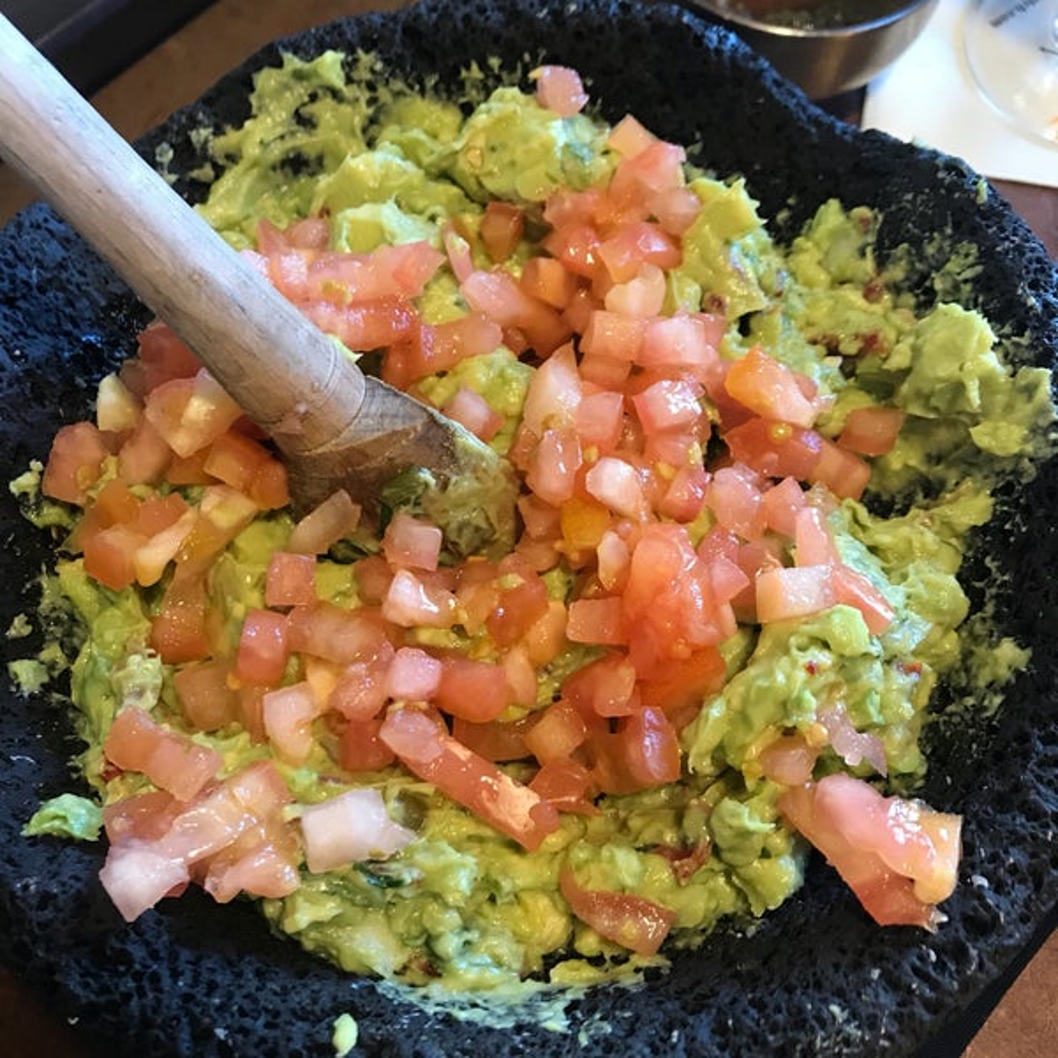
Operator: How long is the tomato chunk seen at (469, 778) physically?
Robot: 36 mm
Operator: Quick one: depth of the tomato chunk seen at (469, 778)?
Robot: 339 mm
